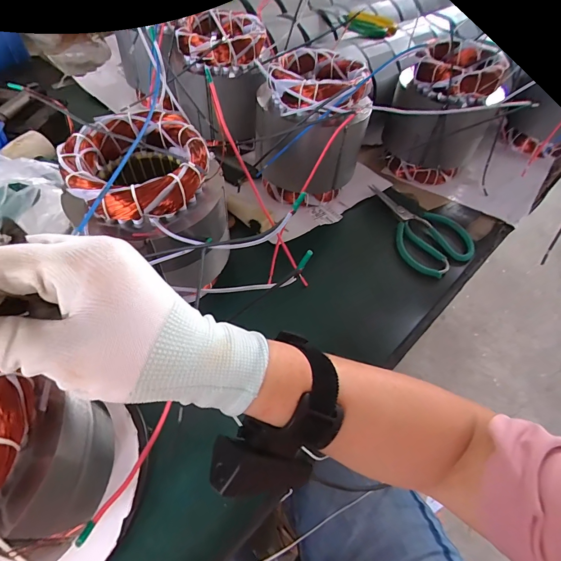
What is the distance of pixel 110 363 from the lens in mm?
156

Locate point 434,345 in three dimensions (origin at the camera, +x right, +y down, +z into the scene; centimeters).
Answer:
(61.3, 25.7, 138.4)

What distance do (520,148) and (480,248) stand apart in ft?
1.129

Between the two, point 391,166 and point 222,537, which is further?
point 391,166

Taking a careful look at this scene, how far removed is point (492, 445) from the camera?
0.764ft

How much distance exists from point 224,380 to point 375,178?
0.517m

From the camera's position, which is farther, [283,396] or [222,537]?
[222,537]

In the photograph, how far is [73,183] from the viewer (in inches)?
11.83

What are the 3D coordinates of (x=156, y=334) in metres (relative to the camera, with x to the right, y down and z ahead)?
(-0.059, 0.026, 0.165)

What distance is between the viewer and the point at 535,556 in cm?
19.8

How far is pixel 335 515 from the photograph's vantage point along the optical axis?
488 mm

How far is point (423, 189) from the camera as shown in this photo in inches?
25.03

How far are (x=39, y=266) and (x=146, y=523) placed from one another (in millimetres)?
267

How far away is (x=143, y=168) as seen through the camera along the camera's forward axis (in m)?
0.390

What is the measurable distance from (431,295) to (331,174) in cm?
22.3

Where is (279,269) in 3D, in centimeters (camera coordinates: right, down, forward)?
(-0.2, -1.5, 46.9)

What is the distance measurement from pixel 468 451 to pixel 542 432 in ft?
0.161

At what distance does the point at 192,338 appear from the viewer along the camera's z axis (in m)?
0.178

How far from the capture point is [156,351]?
16.5cm

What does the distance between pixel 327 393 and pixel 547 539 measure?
0.473 feet

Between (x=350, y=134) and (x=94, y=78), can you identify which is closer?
(x=350, y=134)

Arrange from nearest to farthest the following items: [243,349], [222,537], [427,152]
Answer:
[243,349] → [222,537] → [427,152]

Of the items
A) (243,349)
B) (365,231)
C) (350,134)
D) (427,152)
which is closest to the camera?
(243,349)
